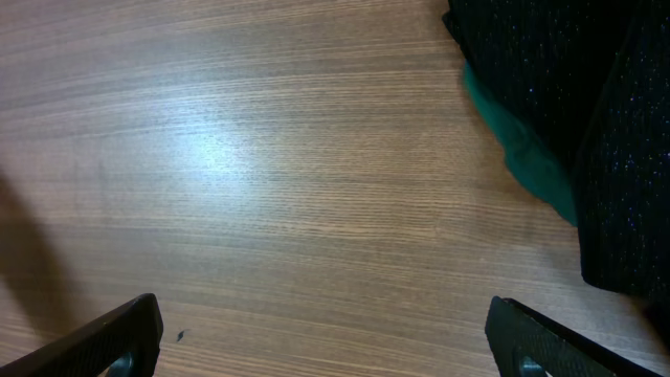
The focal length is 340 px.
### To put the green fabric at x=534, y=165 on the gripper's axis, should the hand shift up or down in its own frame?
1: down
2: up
1

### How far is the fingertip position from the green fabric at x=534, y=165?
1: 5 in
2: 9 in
2

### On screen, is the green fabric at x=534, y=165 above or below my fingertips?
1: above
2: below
1

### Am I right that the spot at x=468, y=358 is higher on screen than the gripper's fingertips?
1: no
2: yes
1

